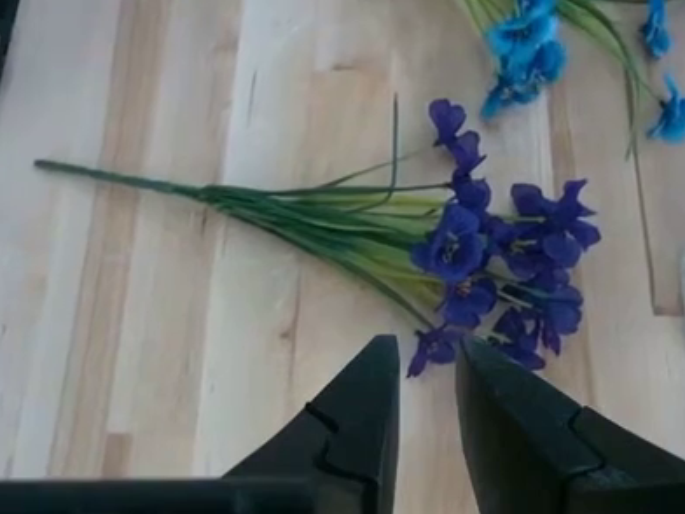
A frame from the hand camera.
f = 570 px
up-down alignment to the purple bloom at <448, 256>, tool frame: Down: 0.8 inches
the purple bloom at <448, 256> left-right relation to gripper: Right
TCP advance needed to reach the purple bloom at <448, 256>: 4.9 inches
